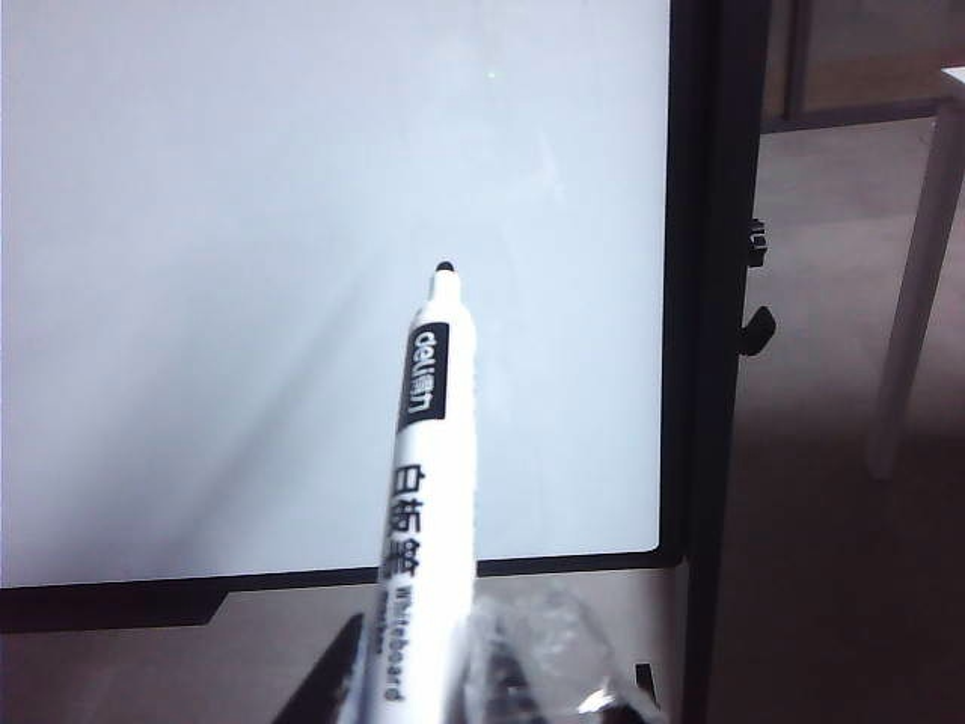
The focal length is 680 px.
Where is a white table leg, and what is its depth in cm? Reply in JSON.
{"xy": [929, 270], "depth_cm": 111.4}
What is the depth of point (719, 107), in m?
0.289
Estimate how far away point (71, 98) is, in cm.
30.2
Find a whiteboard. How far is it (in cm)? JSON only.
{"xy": [243, 180], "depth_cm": 32.5}
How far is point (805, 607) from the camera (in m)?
1.158
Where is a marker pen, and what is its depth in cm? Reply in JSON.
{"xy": [427, 573], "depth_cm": 9.8}
